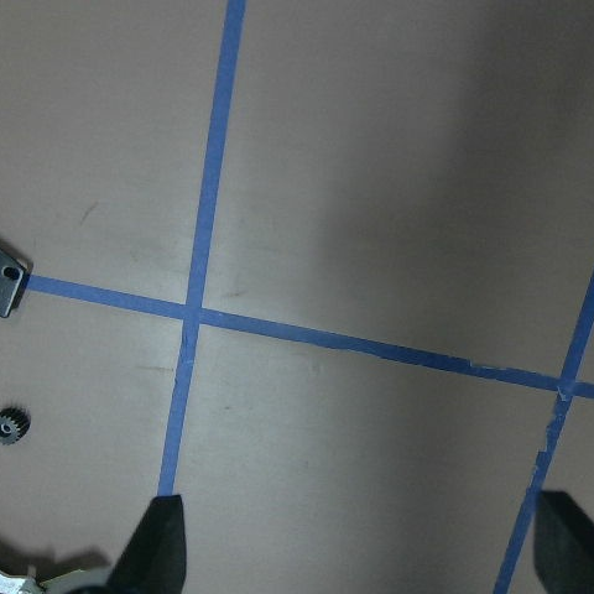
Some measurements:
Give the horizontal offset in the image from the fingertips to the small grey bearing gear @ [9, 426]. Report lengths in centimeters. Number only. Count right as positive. -20.9
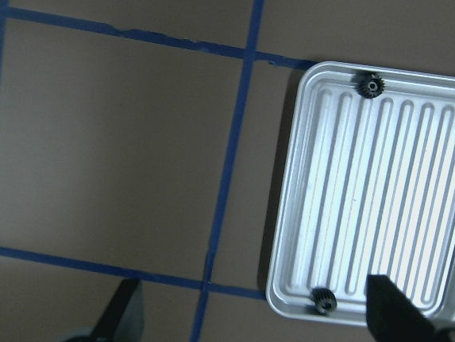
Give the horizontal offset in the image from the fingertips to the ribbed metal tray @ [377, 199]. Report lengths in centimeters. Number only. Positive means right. 14.1
